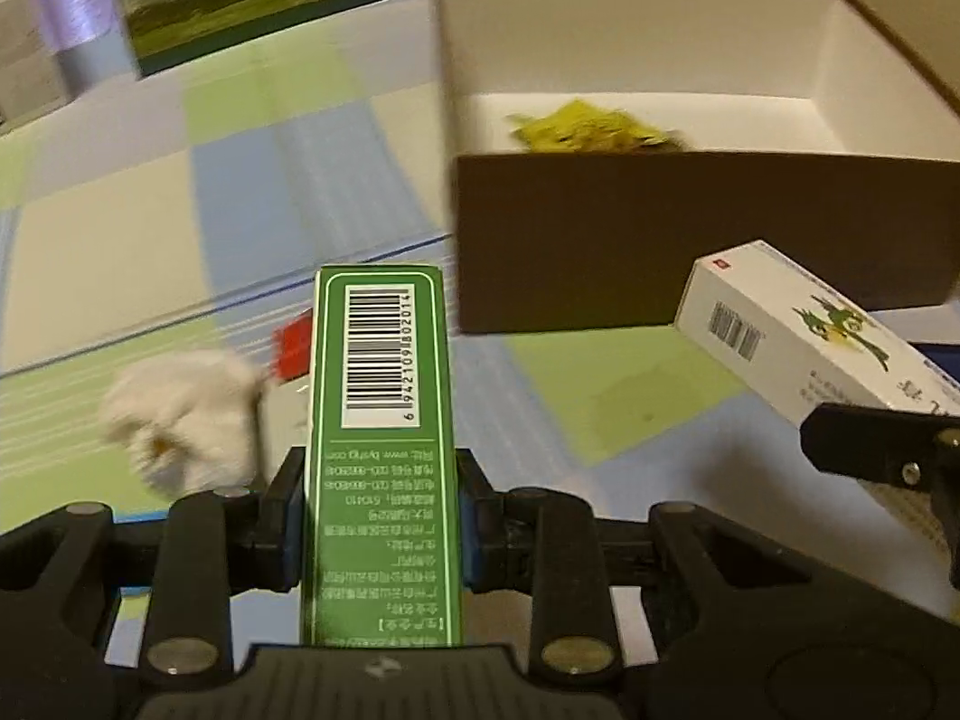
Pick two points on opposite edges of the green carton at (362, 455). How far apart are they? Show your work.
Actual size ≈ 2.9 cm
Endpoints: (307, 455), (456, 455)
Size in the image = 456 − 307 = 149 px
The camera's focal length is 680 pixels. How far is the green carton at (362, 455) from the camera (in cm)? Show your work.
Distance = focal length × actual size / size in the image = 680 × 2.9 / 149 = 13.2 cm
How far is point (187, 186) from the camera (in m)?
0.47
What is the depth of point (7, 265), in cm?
43.2
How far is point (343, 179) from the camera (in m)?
0.46
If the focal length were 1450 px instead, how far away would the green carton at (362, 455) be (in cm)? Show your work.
Distance = focal length × actual size / size in the image = 1450 × 2.9 / 149 = 28.2 cm
